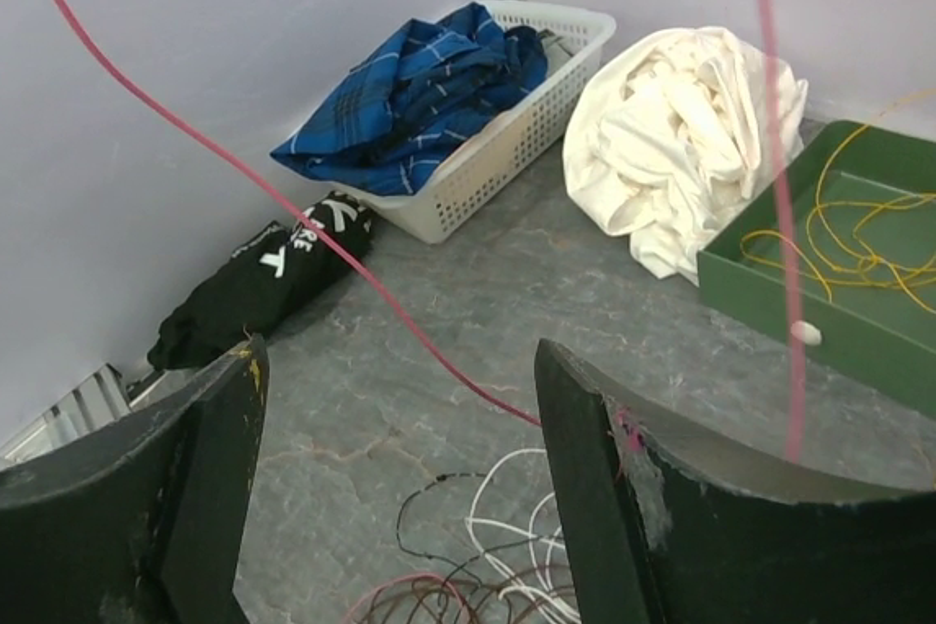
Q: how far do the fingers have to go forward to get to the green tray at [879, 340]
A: 152 mm
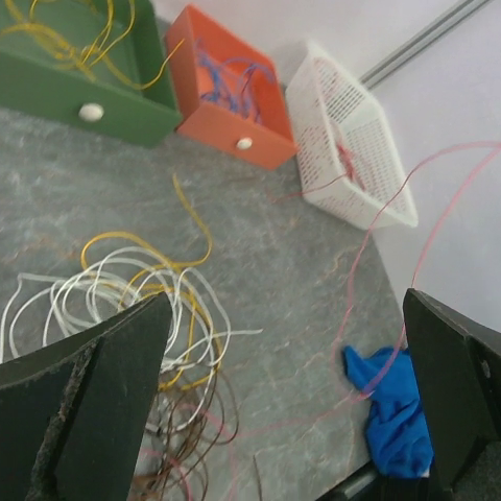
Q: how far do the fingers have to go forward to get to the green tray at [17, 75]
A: 262 mm
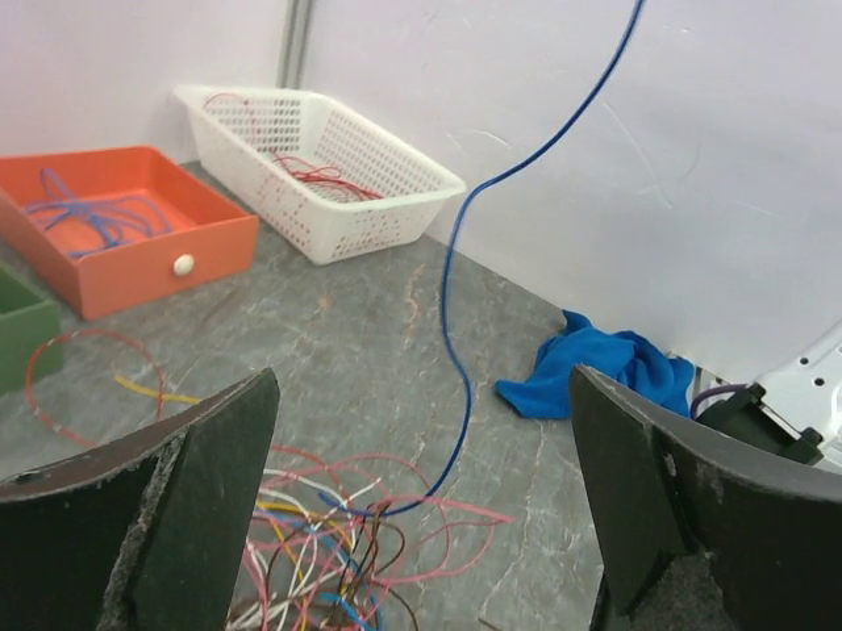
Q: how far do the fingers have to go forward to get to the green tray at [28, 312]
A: 149 mm
